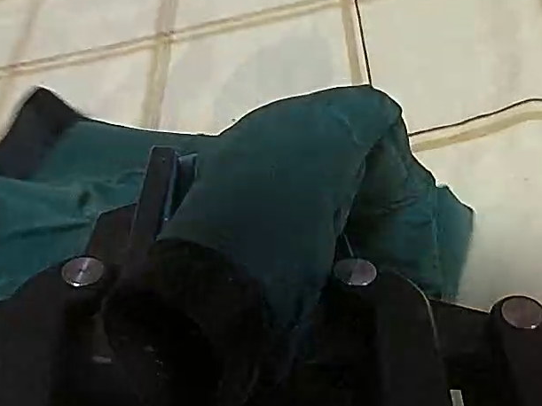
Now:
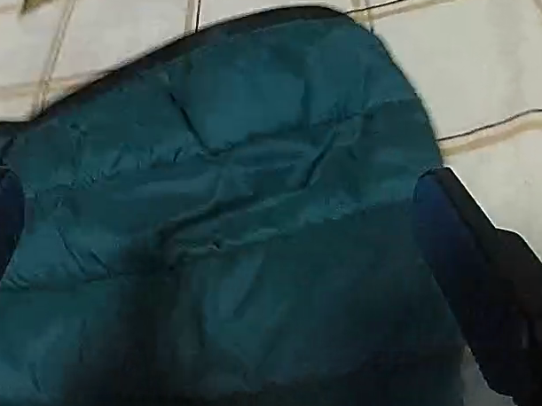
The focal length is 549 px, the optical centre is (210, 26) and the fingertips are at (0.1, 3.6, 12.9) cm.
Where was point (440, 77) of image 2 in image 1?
[431, 64]
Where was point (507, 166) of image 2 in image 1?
[503, 159]
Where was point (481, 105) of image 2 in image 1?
[474, 94]
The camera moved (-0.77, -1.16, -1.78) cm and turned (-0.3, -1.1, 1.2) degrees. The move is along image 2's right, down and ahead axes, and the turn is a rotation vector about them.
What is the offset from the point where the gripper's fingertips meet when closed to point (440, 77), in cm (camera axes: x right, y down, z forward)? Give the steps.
Match in image 1: (431, 64)
Lens distortion: too large to triangulate
Depth ≈ 25.6 cm
Right of the camera ≈ 11.5 cm
Down from the camera ≈ 2.5 cm
From the fingertips = (right, down, depth) − fingertips = (11.5, 2.5, 25.6) − (0.1, 3.6, 12.9) = (11.4, -1.1, 12.7) cm
Would the fingertips close on that exact spot? no
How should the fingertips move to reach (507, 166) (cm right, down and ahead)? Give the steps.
Match in image 1: (503, 159)
Lens distortion: too large to triangulate
Depth ≈ 21.1 cm
Right of the camera ≈ 13.1 cm
Down from the camera ≈ 6.2 cm
From the fingertips = (right, down, depth) − fingertips = (13.1, 6.2, 21.1) − (0.1, 3.6, 12.9) = (13.0, 2.6, 8.2) cm
Would the fingertips close on that exact spot? no
